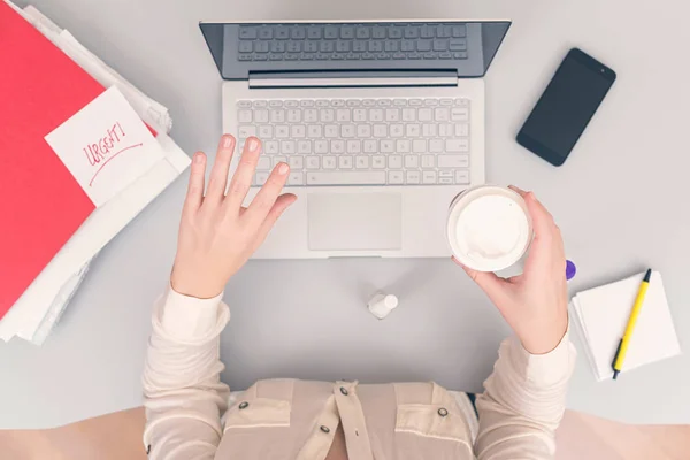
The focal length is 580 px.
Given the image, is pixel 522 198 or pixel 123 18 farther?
pixel 123 18

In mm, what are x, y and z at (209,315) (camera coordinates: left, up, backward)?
(181, -115, -782)

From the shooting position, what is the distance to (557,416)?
0.82 m

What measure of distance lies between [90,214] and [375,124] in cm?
44

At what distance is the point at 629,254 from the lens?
2.99ft

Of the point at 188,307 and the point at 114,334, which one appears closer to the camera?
the point at 188,307

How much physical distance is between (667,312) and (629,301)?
63 millimetres

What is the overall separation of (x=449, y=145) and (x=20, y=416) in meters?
0.78

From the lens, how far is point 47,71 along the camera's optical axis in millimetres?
837

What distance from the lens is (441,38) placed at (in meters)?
0.86

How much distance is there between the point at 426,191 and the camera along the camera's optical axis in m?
0.88

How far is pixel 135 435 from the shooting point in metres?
0.95

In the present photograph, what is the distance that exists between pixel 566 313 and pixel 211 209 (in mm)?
476

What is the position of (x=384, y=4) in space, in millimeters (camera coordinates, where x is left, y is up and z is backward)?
(-63, 357, -921)

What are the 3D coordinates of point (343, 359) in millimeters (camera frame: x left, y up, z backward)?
(3, -203, -914)

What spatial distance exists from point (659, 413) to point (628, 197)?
340 mm

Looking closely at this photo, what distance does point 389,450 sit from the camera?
807mm

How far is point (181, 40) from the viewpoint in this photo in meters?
0.91

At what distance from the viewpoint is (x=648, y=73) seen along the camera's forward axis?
914mm

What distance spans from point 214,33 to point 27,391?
0.61 m

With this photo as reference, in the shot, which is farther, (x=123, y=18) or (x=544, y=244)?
(x=123, y=18)
